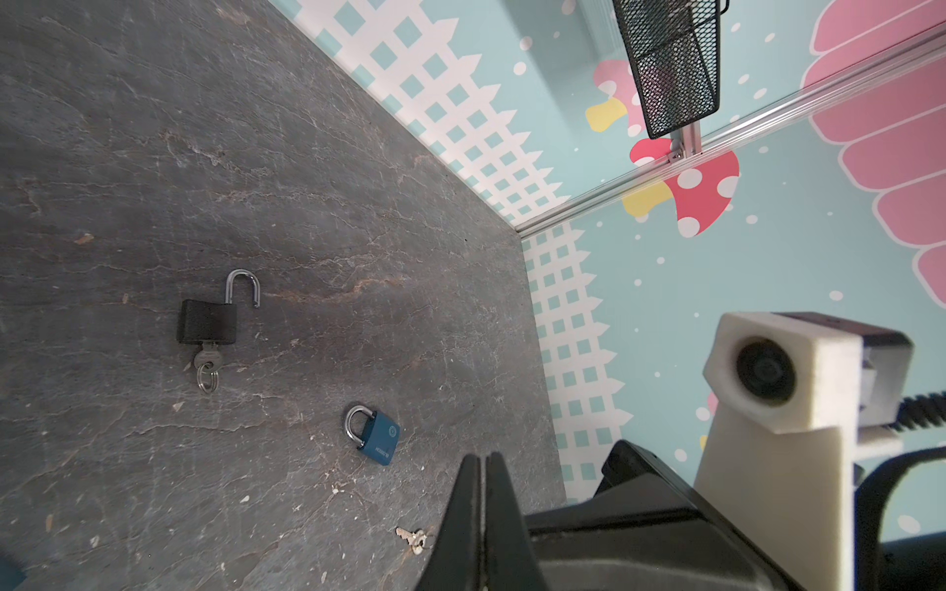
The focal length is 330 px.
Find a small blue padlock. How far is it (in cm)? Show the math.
Location: (376, 442)
Endpoints: (345, 417), (395, 447)
Size in pixels = sqrt((395 - 345)^2 + (447 - 417)^2) = 58 px
True size ≈ 5.7 cm
Depth = focal length * true size / size in pixels = 330 * 5.7 / 58 = 32.4 cm
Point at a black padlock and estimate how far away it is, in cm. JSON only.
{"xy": [208, 318], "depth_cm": 23.7}
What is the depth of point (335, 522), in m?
0.279
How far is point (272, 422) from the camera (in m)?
0.262
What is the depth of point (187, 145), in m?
0.269
